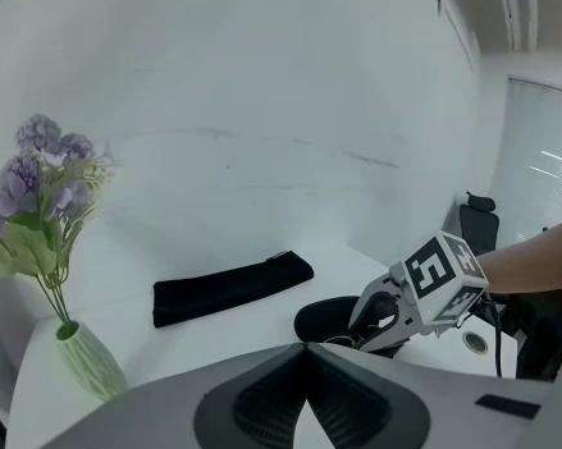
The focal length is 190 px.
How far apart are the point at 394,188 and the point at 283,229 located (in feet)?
1.794

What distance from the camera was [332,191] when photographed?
551 millimetres

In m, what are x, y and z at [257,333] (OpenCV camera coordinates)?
(-0.043, 0.184, 0.297)

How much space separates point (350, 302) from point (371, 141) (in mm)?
518

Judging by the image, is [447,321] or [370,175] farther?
[370,175]

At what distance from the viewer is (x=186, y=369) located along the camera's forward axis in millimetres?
221

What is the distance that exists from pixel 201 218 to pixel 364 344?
37.1cm

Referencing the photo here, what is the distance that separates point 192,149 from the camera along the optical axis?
0.339 meters

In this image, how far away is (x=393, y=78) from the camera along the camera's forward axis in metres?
0.522

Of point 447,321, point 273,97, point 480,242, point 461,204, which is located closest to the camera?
point 447,321

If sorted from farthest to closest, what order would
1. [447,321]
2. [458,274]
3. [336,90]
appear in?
[336,90], [447,321], [458,274]

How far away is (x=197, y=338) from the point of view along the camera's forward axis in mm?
276

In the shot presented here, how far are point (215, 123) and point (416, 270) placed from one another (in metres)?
0.400

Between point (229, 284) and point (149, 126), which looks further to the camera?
point (229, 284)

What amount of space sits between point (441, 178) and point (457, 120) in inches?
16.76

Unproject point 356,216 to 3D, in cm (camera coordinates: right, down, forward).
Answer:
(26.6, -3.1, 65.2)

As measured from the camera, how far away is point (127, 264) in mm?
326

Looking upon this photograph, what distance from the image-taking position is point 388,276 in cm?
24.6

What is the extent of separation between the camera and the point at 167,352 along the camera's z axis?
24.2 cm

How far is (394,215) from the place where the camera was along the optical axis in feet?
2.616

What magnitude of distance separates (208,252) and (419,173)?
0.975 metres

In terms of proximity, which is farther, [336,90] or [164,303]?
[336,90]

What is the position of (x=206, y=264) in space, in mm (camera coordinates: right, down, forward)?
(-167, 86, 418)
